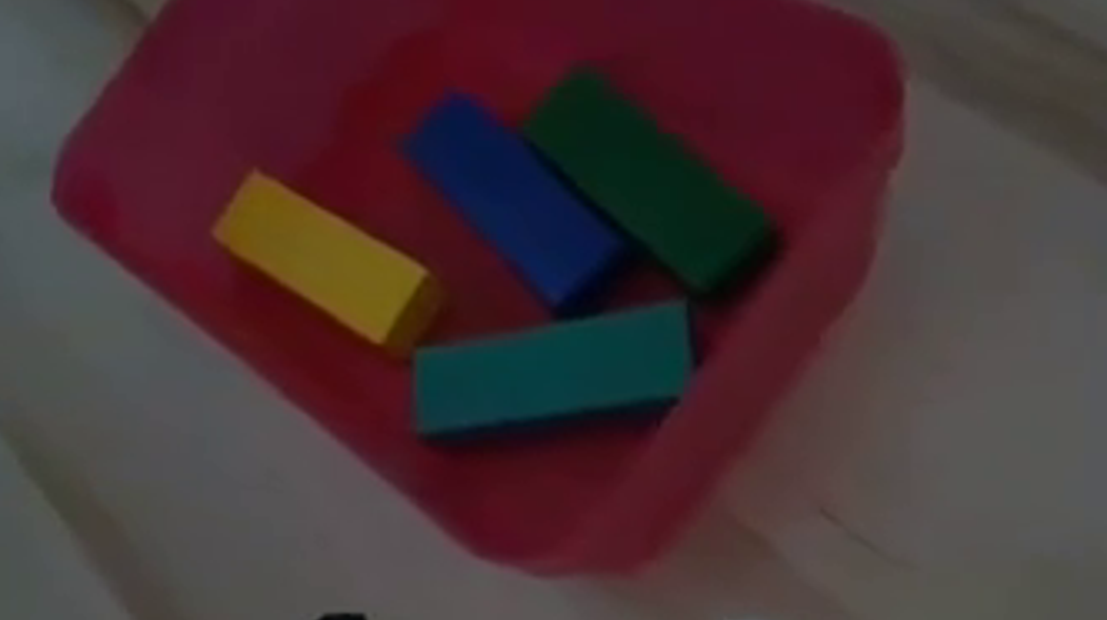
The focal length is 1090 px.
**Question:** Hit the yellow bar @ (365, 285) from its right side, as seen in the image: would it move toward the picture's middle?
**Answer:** no

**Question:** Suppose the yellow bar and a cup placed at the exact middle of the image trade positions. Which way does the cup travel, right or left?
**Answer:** left

